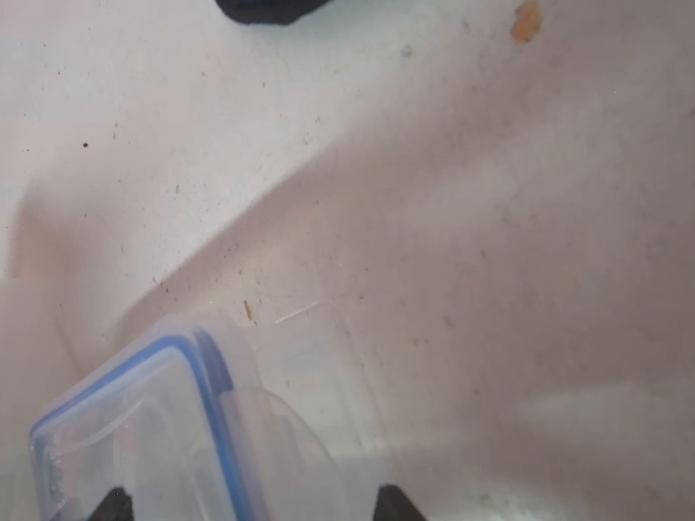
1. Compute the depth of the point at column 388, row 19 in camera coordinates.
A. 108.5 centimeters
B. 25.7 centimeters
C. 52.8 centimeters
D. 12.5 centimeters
D.
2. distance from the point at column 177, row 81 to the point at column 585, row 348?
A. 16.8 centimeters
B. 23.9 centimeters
A.
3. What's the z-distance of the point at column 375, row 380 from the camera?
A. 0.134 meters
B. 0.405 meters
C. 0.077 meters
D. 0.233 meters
A.
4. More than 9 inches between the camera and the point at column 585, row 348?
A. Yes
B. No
B.
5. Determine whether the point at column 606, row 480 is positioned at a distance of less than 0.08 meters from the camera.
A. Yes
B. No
B.
